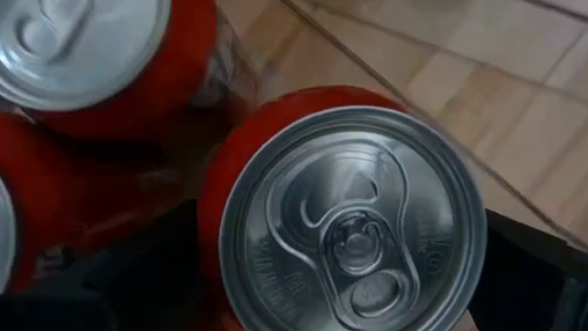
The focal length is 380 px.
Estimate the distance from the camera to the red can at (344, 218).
2.9 inches
